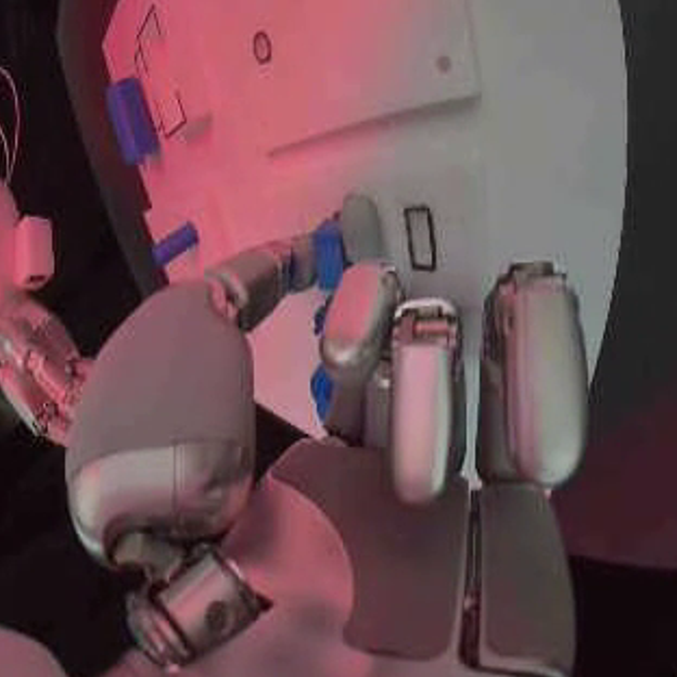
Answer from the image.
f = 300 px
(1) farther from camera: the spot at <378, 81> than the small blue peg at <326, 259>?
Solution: Nope
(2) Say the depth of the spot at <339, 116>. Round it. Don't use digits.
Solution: Eleven centimetres
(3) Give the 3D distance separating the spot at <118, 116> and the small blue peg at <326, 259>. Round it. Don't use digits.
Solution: Twenty-two centimetres
